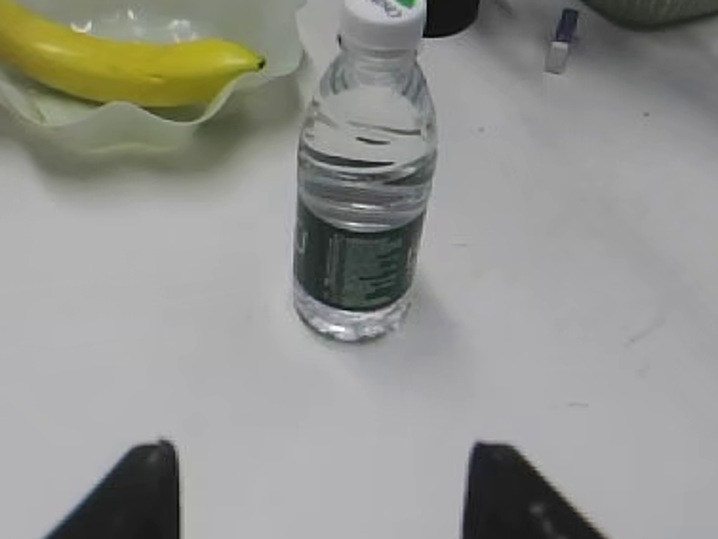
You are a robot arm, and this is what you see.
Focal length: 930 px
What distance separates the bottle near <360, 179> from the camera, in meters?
0.379 meters
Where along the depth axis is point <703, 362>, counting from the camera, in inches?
18.3 inches
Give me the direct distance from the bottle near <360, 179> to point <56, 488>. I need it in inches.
7.1 inches
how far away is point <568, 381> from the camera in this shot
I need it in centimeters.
44.9 centimeters
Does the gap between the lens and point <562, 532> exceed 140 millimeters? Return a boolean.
false
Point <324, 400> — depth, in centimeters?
43.0 centimeters
